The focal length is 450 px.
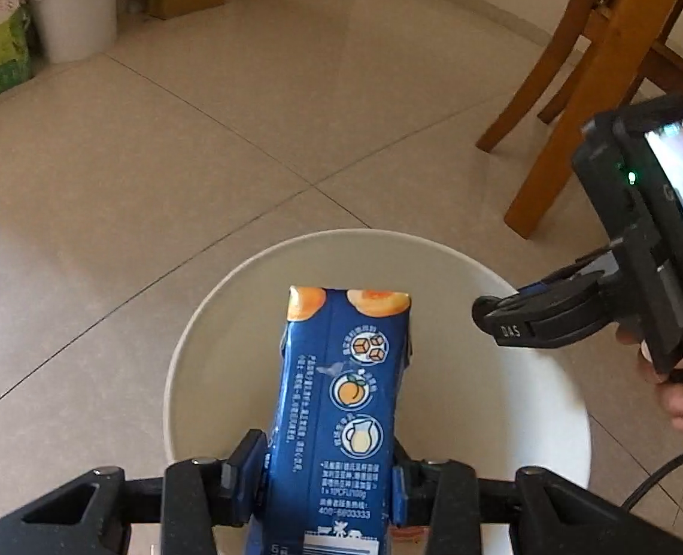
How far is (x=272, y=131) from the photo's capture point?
76.6 centimetres

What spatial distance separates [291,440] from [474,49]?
57.34 inches

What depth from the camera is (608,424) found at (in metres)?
0.50

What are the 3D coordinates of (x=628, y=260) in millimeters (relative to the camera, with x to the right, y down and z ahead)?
(94, -8, 124)

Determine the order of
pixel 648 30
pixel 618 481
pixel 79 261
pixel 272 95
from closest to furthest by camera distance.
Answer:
pixel 648 30
pixel 618 481
pixel 79 261
pixel 272 95

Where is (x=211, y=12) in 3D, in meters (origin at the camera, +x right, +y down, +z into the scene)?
(-0.396, -0.852, 1.183)

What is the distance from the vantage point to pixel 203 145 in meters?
0.72

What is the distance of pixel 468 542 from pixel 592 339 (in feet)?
2.07

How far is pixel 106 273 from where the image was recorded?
52.6 centimetres

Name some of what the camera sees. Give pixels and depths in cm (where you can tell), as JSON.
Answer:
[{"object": "white bucket", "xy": [72, 14], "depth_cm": 82.3}, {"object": "white bin", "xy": [208, 316]}, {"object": "blue juice carton", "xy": [336, 412], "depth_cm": 11.3}, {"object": "cable", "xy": [654, 478]}]

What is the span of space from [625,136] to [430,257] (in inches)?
6.17

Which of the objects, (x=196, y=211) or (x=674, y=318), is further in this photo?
(x=196, y=211)

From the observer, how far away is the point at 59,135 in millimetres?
708

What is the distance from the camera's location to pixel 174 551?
0.06 metres

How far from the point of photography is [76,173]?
0.64 meters

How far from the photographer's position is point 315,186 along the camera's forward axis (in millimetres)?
683

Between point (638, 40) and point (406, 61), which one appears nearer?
point (638, 40)

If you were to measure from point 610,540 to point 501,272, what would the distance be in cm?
60.9
